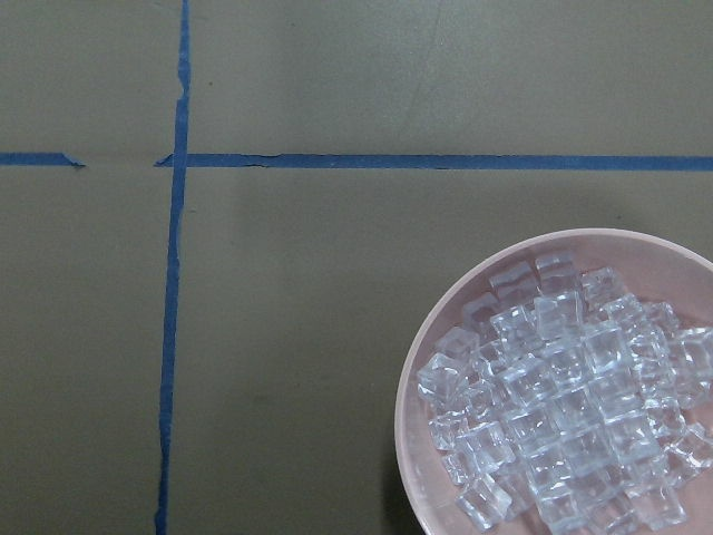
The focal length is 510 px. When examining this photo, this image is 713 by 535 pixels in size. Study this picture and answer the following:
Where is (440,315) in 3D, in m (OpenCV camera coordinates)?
(0.045, 0.027, 0.279)

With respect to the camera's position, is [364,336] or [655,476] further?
[364,336]

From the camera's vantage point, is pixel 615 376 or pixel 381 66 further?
pixel 381 66

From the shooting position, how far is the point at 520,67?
368 mm

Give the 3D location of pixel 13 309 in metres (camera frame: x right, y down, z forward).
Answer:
(-0.259, 0.033, 0.386)

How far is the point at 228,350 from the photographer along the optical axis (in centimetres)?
37.3

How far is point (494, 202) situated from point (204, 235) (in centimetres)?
21.1

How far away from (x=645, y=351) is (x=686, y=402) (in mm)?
42

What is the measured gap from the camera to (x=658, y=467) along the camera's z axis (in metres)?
0.30

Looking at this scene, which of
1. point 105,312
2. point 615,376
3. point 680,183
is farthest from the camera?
point 105,312

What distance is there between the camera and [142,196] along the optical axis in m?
0.38

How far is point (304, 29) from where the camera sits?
0.38 m

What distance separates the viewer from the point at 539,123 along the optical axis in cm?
36.5

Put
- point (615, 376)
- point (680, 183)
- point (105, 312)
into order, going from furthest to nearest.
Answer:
point (105, 312) > point (680, 183) > point (615, 376)

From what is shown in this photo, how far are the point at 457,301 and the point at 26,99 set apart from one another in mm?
359

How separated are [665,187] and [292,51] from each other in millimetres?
283

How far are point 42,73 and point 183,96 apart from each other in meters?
0.11

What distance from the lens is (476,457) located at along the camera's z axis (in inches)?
12.25

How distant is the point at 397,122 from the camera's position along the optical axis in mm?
372

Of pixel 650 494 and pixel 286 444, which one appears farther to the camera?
pixel 286 444

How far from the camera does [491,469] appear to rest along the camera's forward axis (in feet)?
1.01

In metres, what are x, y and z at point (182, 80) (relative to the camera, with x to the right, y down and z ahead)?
(-0.131, -0.138, 0.385)

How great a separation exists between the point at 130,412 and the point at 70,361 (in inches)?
2.35
